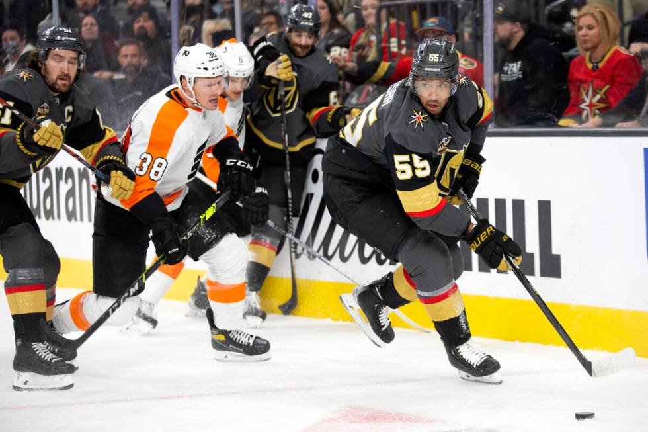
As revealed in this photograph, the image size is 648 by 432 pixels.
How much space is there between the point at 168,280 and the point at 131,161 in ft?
7.29

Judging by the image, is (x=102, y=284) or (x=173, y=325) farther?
(x=173, y=325)

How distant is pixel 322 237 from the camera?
10.1 m

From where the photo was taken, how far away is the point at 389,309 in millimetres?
7941

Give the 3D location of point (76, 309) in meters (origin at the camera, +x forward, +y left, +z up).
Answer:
(7.87, 0.97, -0.37)

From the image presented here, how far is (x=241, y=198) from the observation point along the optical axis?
8203 mm

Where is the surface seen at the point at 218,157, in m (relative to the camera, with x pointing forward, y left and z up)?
(8.32, 0.44, 0.24)

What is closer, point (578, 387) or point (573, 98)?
point (578, 387)

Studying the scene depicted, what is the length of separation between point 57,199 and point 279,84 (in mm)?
3218

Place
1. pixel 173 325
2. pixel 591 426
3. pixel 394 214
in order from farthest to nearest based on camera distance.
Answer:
1. pixel 173 325
2. pixel 394 214
3. pixel 591 426

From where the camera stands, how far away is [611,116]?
7973 mm

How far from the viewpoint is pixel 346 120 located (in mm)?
9656

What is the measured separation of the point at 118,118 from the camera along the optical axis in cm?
1211

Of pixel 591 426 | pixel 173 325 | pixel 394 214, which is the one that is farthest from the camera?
pixel 173 325

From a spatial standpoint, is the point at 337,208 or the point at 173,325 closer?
the point at 337,208

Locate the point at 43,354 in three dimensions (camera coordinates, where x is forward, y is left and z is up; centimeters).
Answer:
(738, 103, -51)

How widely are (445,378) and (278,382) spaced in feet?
2.03

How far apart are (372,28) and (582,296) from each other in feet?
7.57

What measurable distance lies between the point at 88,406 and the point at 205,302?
136 inches

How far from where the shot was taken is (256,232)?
10055mm

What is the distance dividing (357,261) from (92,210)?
9.41 ft

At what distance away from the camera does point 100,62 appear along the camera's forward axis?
1240 cm

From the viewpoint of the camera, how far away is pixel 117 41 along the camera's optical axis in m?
12.2
